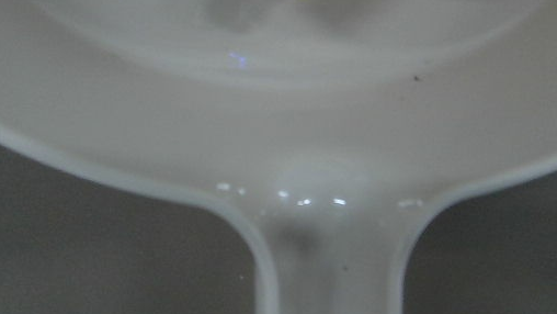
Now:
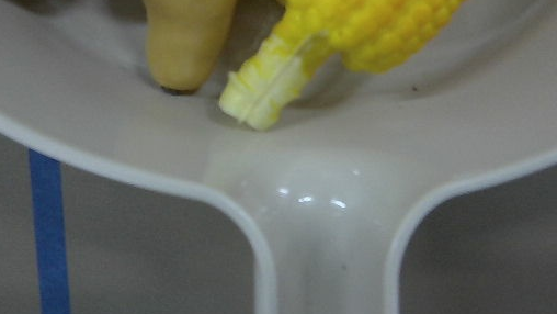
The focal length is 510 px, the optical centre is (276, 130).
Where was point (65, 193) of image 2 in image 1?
out of view
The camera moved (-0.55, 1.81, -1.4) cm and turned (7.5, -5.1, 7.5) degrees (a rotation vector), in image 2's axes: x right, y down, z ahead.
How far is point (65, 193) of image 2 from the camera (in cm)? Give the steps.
Match in image 1: out of view, so can't triangulate
Depth by eye ~ 17.4 cm
